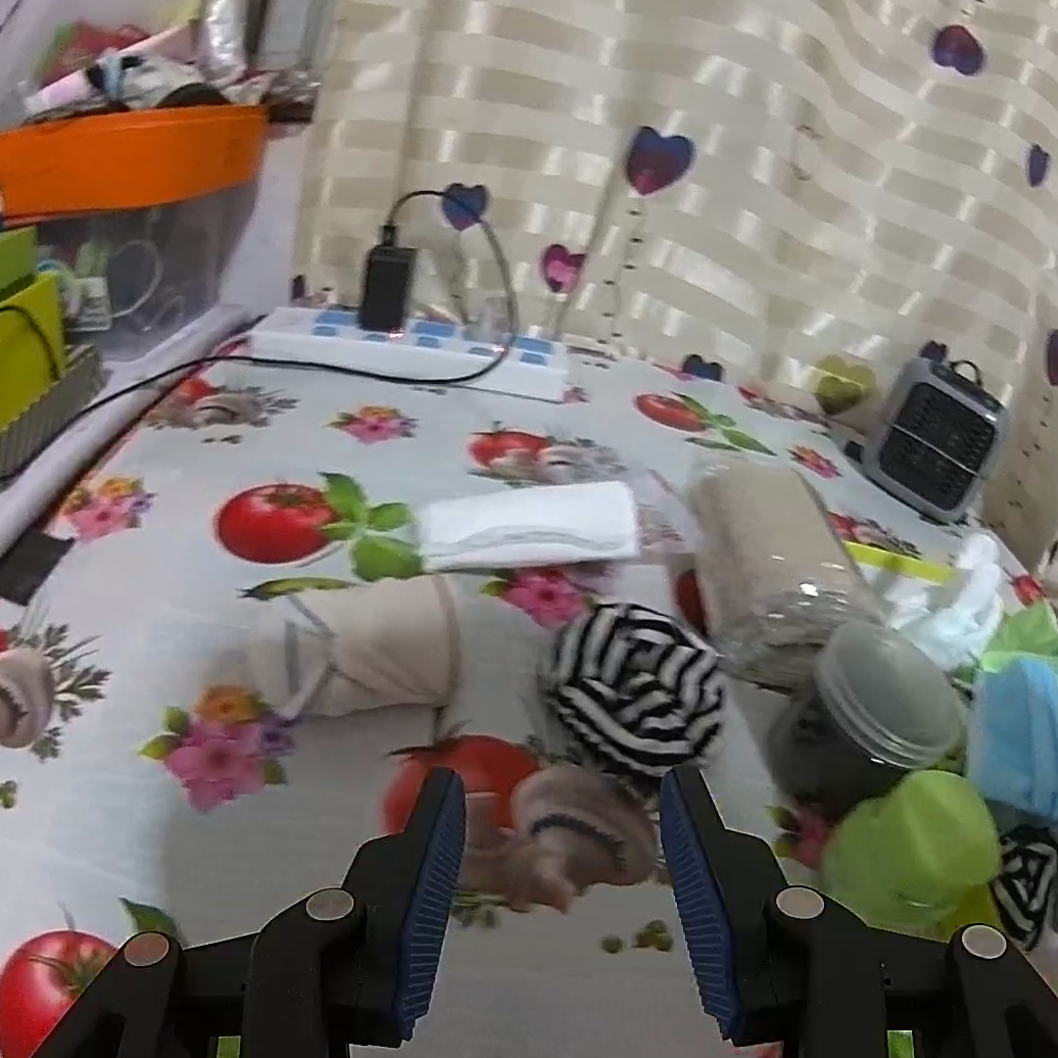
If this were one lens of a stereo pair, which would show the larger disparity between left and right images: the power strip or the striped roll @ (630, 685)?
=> the striped roll
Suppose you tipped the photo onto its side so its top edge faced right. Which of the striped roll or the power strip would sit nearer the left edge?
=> the striped roll
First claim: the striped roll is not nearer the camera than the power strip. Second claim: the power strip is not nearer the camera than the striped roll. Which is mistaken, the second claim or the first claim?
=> the first claim
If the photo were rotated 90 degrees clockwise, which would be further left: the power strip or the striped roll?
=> the striped roll
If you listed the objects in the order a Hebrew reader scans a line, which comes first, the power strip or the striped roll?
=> the striped roll
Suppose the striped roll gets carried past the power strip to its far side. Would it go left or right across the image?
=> left
